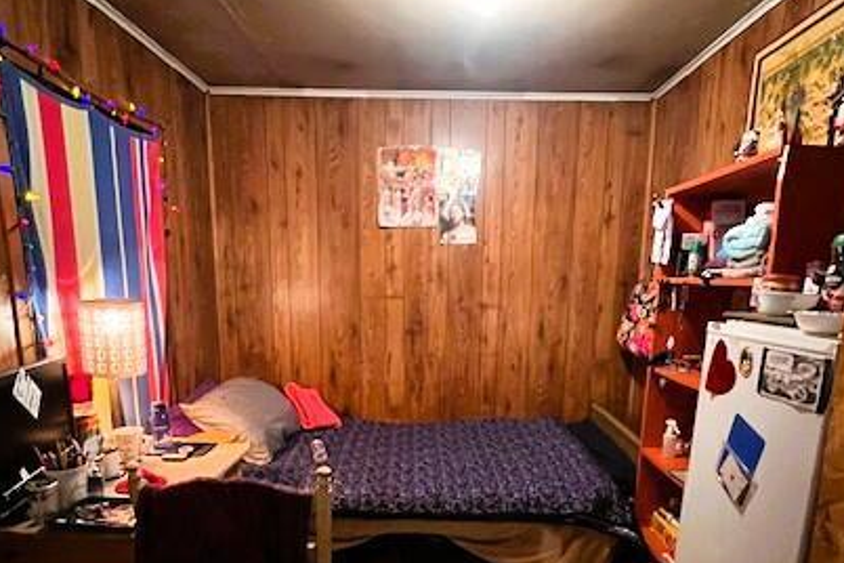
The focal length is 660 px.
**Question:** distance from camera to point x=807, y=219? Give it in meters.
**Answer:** 1.750 meters.

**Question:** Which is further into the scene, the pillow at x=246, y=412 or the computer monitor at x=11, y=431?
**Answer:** The pillow.

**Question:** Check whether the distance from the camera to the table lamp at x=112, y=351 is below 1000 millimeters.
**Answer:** No.

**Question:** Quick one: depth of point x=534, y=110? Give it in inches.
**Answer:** 132.5 inches.

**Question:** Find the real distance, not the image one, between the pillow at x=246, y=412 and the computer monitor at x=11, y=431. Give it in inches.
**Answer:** 44.8 inches.

